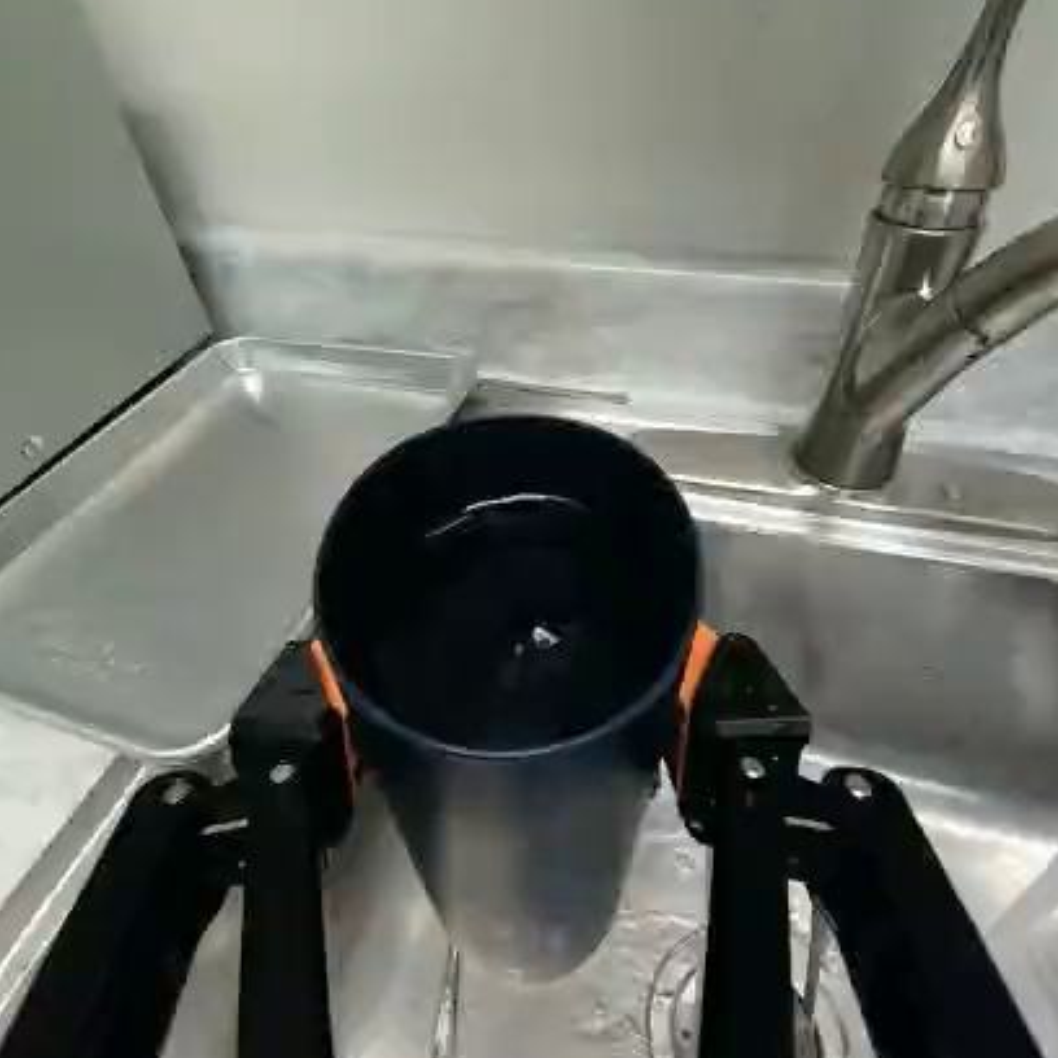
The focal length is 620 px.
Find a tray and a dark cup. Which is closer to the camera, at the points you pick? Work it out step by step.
Tray: at (128, 592), depth ≈ 35.6 cm
Dark cup: at (506, 571), depth ≈ 16.2 cm
Depths: 16.2 < 35.6
Answer: dark cup
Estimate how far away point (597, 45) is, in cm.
36.0
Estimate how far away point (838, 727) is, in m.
0.427
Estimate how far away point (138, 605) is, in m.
0.347
